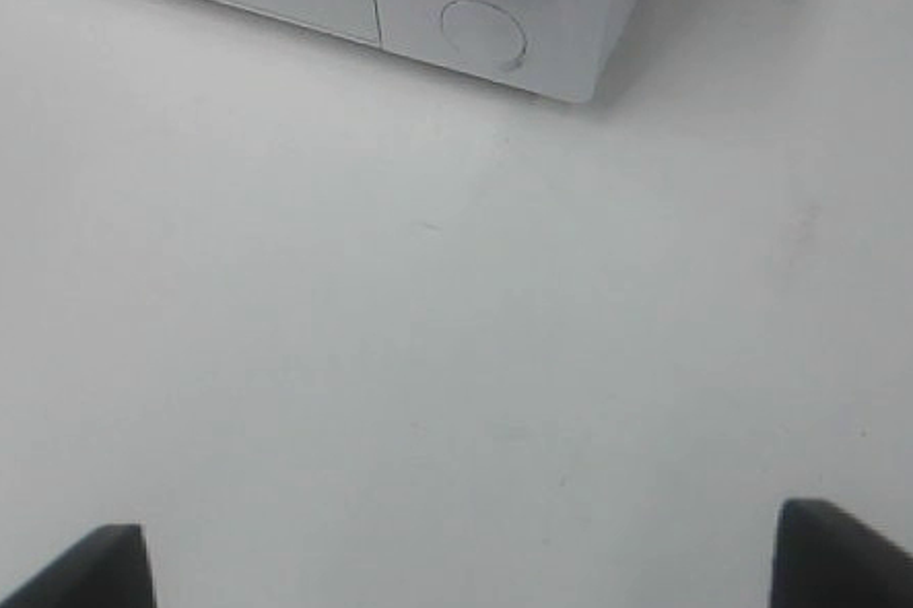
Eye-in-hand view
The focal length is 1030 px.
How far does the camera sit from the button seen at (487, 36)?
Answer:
It's about 39.5 centimetres away.
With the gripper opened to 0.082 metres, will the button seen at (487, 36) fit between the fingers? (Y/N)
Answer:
Y.
